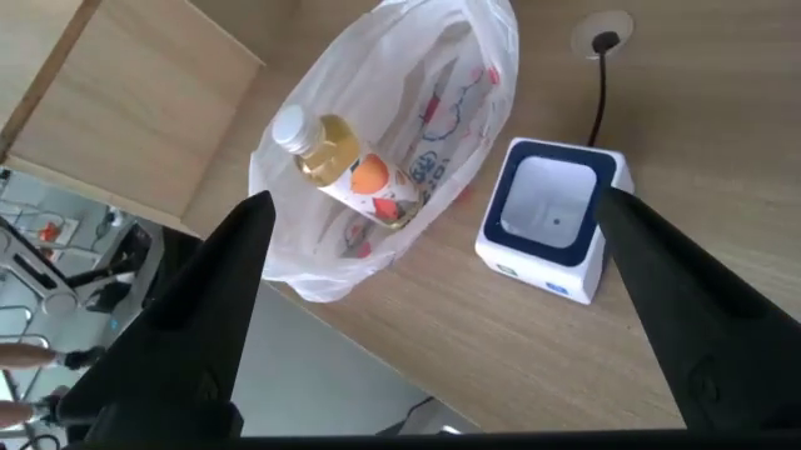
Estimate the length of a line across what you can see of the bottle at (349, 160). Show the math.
Physical size ≈ 5.7 cm
Edge pixels: (323, 190), (365, 143)
Apparent size = sqrt((365 - 323)^2 + (190 - 143)^2) = 63 px
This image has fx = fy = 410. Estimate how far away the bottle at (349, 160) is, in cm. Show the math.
Distance = focal length * physical size / apparent size = 410 * 5.7 / 63 = 37.1 cm
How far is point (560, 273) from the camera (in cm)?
30.8
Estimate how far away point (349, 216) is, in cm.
50.1
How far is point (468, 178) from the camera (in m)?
0.394
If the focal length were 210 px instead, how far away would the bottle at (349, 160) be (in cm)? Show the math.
Distance = focal length * physical size / apparent size = 210 * 5.7 / 63 = 19.0 cm
